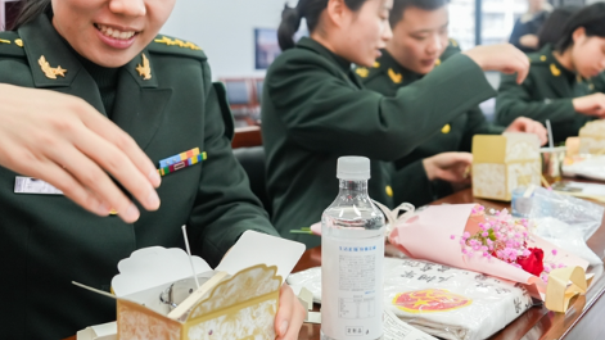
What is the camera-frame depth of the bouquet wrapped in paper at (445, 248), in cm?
83.3
